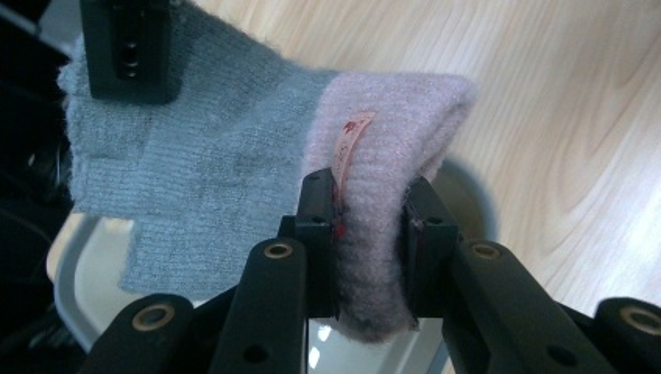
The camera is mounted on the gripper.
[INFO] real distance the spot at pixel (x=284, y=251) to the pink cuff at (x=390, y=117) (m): 0.059
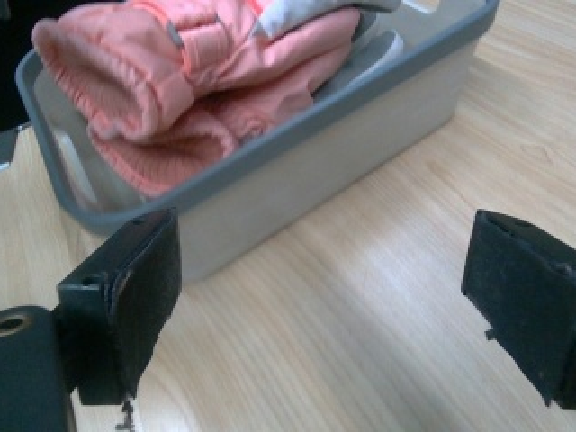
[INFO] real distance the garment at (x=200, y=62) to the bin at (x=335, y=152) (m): 0.087
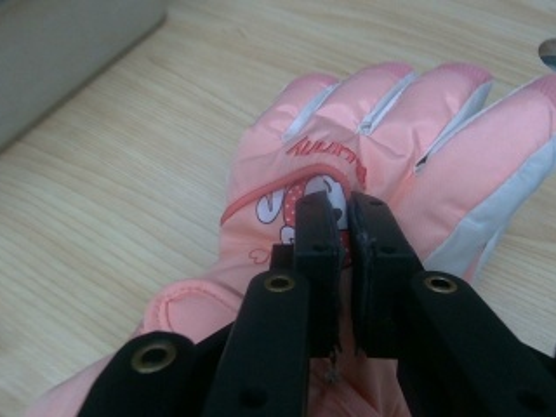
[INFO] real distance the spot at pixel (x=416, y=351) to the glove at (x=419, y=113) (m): 0.094
